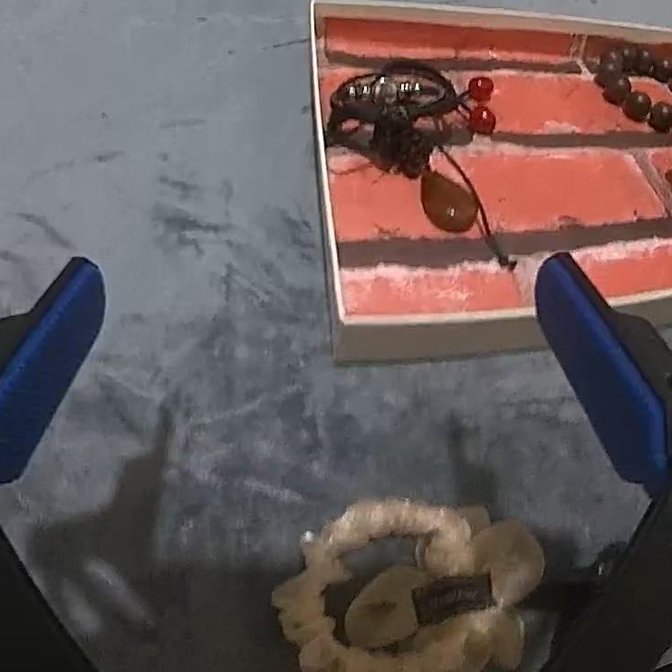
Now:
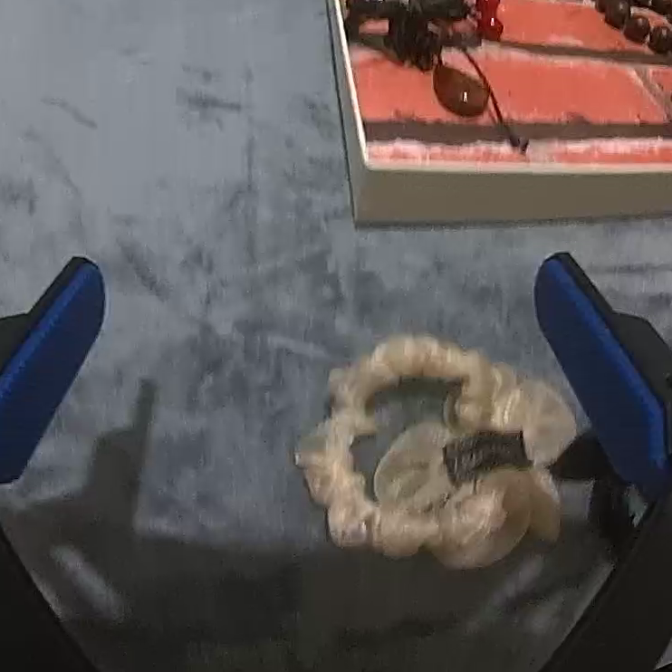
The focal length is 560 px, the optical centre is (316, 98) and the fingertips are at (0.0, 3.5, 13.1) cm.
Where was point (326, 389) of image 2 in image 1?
[299, 546]
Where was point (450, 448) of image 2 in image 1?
[419, 591]
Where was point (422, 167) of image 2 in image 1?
[400, 319]
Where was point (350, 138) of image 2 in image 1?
[330, 270]
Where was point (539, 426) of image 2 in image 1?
[507, 563]
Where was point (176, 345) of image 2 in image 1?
[156, 487]
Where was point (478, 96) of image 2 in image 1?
[466, 210]
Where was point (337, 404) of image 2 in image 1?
[308, 562]
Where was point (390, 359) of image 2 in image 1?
[360, 524]
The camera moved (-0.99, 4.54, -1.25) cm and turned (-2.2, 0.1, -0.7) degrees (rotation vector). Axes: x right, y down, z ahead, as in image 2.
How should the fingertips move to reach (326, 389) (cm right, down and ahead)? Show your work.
Match in image 1: (299, 546)
Lens distortion: too large to triangulate
Depth ≈ 16.3 cm
Right of the camera ≈ 0.3 cm
Down from the camera ≈ 9.4 cm
Offset = (right, down, depth) − fingertips = (0.3, 9.4, 16.3) − (0.0, 3.5, 13.1) = (0.3, 5.9, 3.2) cm
Between the fingers? no
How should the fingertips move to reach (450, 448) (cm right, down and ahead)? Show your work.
Match in image 1: (419, 591)
Lens distortion: too large to triangulate
Depth ≈ 13.9 cm
Right of the camera ≈ 4.0 cm
Down from the camera ≈ 10.4 cm
Offset = (right, down, depth) − fingertips = (4.0, 10.4, 13.9) − (0.0, 3.5, 13.1) = (4.0, 6.9, 0.8) cm
Between the fingers? no
